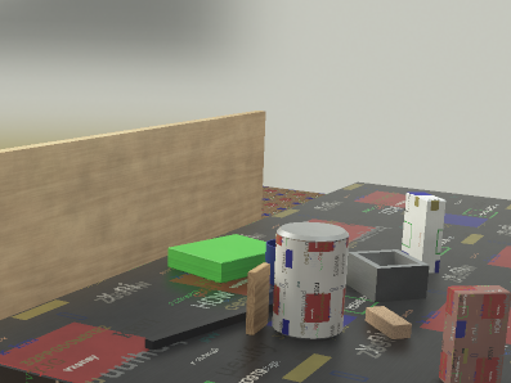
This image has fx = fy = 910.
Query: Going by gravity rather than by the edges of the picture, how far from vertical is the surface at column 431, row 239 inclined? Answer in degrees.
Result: 0 degrees
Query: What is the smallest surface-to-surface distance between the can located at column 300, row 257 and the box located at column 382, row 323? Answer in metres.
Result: 0.04 meters
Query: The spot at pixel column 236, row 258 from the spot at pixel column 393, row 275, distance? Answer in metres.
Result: 0.20 meters
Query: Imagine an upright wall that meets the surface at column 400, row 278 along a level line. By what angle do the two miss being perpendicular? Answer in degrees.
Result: 90 degrees
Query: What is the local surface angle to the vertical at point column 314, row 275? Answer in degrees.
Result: 0 degrees
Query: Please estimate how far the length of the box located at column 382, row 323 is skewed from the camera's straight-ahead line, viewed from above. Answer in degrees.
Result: 20 degrees
